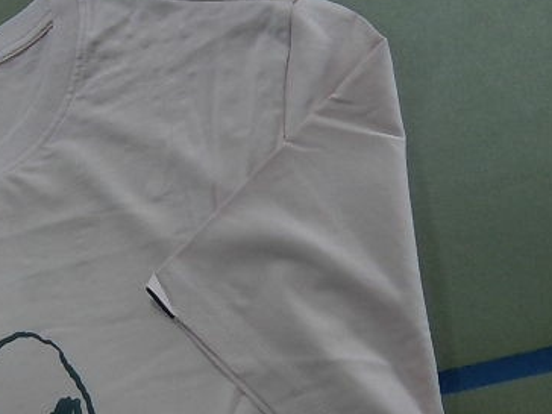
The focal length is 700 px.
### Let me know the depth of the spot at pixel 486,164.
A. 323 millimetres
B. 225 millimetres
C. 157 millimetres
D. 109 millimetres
A

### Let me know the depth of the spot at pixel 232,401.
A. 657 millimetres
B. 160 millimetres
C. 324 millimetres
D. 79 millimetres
C

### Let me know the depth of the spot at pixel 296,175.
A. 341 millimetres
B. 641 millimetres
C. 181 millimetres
A

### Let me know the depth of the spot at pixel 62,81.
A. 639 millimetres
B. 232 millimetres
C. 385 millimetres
C

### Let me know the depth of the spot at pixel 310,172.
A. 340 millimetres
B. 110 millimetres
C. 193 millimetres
A

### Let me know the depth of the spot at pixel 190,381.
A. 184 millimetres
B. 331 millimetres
B

